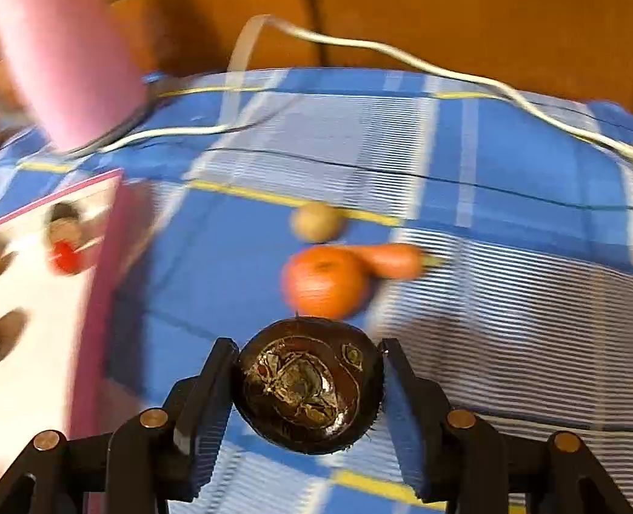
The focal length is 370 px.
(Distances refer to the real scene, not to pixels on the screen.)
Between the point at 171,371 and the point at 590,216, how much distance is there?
29.0 cm

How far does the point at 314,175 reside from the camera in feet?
0.906

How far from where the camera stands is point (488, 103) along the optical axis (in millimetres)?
286

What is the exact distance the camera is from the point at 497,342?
178 mm

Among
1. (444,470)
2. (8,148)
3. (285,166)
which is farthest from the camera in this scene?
(8,148)

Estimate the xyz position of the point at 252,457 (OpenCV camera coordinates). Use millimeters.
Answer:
(-30, 95, 157)

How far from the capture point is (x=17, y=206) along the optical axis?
0.336 m

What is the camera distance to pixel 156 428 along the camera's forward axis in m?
0.069

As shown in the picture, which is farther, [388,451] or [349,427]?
[388,451]

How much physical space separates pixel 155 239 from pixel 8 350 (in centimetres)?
15.0

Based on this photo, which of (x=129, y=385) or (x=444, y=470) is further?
(x=129, y=385)

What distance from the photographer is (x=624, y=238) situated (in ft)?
0.642

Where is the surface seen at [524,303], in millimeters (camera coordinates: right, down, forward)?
(118, 27, 188)

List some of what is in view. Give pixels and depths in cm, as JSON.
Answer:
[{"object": "dark round fruit", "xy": [308, 388], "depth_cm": 9.4}]

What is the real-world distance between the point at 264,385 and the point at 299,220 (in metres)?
0.145

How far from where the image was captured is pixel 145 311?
0.708 feet

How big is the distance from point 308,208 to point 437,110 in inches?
6.60

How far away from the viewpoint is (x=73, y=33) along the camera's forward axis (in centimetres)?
27.2
